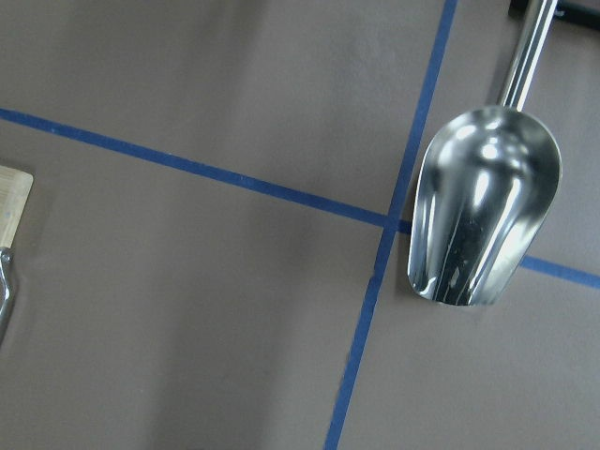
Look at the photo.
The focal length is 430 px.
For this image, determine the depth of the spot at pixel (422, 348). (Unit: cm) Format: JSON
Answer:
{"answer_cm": 34.0}
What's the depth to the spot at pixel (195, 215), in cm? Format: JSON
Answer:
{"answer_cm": 35.1}
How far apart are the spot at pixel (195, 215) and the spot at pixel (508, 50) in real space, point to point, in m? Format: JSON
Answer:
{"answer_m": 0.294}
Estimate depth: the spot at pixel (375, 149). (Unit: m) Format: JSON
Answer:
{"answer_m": 0.355}
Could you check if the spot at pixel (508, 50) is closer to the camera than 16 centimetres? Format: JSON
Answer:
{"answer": false}
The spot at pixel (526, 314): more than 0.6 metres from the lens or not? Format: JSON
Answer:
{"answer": false}
